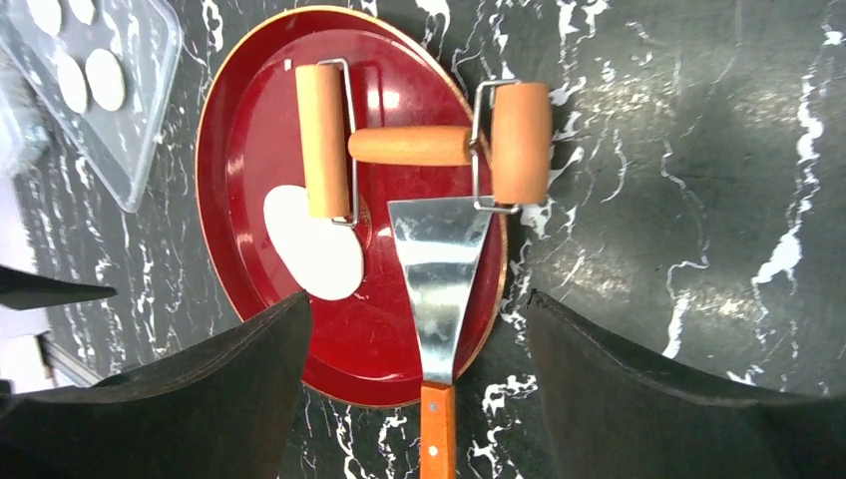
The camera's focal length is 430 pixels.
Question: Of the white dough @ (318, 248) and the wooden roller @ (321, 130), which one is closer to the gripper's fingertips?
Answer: The wooden roller.

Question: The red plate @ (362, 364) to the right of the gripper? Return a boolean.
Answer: False

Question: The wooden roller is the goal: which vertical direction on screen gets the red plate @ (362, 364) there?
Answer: Up.

